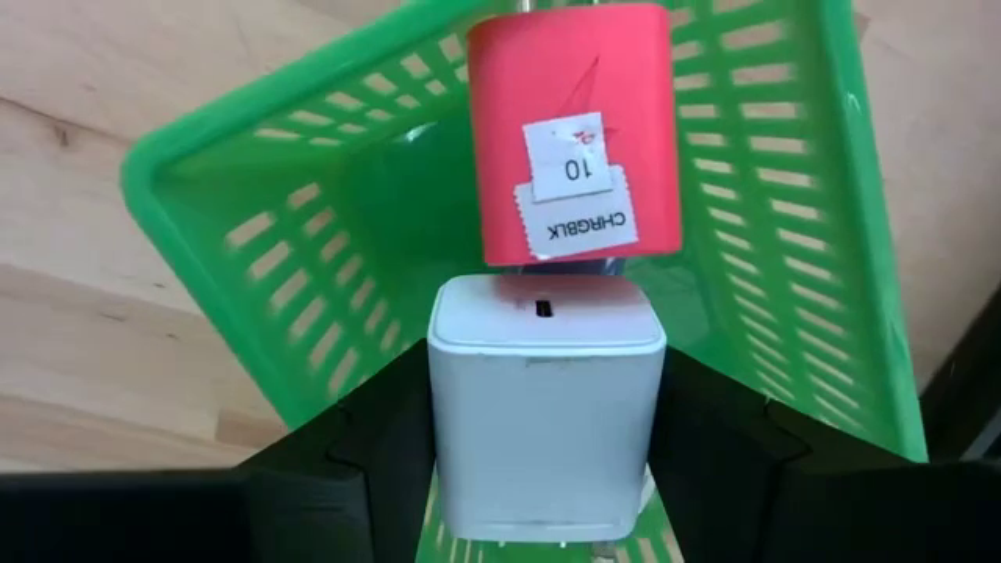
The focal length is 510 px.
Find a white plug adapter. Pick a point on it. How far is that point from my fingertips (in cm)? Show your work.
Where the fingertips would meet: pixel (546, 365), depth ≈ 10.9 cm
White plug adapter: pixel (548, 343), depth ≈ 7.9 cm
Forward = object depth - fingertip depth = 7.9 - 10.9 = -3.0 cm
Right of the fingertips ≈ -0.3 cm
Down from the fingertips ≈ -0.8 cm
Straight-line distance = √(forward² + right² + down²) = √((-3.0)² + (-0.3)² + (-0.8)²) = 3.1 cm
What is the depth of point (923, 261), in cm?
15.4
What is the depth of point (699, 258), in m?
0.149
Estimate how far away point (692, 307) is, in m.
0.156
